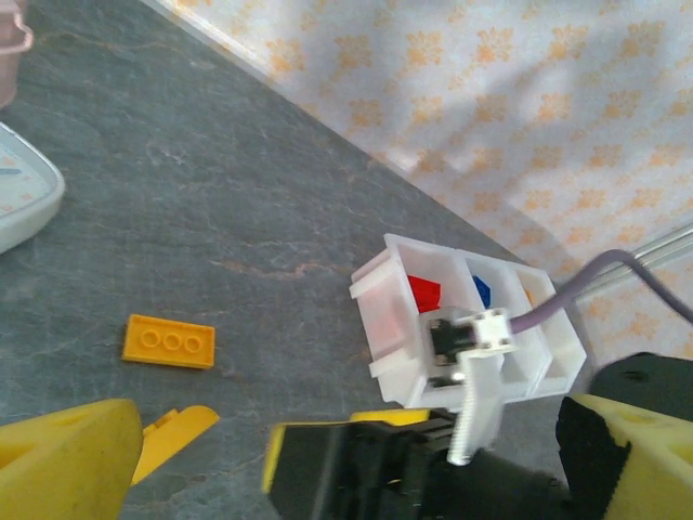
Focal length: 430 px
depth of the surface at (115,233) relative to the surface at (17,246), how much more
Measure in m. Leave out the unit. 0.049
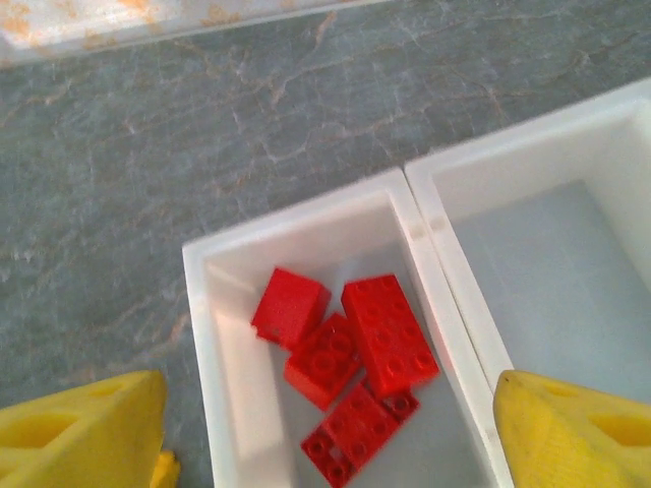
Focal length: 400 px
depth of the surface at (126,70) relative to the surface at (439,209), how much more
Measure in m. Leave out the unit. 0.200
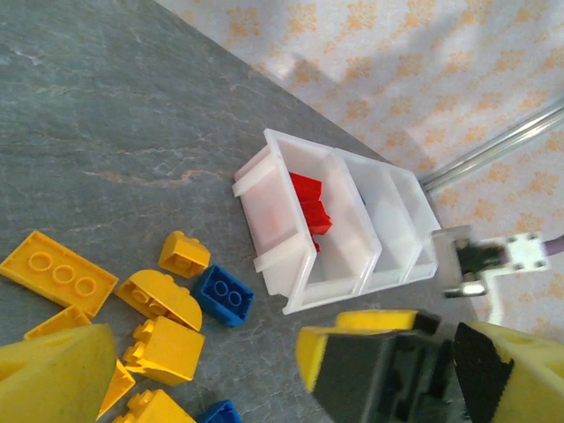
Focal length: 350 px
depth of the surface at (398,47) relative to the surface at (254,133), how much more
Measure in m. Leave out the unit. 0.118
